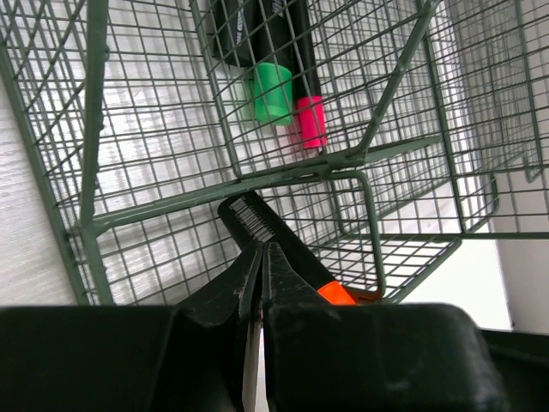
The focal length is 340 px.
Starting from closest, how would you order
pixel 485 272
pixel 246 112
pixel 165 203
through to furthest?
1. pixel 165 203
2. pixel 246 112
3. pixel 485 272

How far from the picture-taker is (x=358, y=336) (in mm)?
32

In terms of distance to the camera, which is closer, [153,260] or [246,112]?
[153,260]

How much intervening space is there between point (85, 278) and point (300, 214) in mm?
138

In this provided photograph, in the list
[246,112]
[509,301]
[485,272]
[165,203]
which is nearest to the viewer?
[165,203]

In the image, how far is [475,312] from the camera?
1.392 feet

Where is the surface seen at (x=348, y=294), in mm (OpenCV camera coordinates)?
(29, 34, 137)

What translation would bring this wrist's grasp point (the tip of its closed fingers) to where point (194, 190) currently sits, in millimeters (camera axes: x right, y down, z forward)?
(-39, -27, 32)

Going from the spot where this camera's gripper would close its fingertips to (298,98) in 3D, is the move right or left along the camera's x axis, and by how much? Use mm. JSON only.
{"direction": "right", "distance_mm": 21}

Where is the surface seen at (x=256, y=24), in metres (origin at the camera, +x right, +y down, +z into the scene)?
(-0.012, -0.112, 0.201)

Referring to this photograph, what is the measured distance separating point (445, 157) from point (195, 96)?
32.1cm

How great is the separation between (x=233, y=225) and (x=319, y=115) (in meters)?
0.103

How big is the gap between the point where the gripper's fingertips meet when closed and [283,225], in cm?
1.9

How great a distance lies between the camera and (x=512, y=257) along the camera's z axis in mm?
537

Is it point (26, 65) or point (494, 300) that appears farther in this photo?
point (494, 300)

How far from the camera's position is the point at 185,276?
175 mm

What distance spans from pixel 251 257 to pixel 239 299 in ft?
0.122

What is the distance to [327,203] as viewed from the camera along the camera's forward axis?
0.831ft

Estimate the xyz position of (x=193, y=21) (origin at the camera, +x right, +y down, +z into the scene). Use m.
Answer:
(-0.047, -0.107, 0.188)

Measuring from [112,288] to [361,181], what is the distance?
0.120m

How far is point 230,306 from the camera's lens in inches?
3.01

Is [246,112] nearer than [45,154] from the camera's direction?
No

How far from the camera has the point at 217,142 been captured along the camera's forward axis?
194mm

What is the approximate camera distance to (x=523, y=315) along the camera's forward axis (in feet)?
1.820

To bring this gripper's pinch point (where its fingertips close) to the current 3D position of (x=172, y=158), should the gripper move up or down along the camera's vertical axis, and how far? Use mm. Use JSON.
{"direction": "up", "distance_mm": 44}

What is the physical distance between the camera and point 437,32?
36.4 centimetres

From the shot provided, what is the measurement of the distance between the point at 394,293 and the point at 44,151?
159 mm
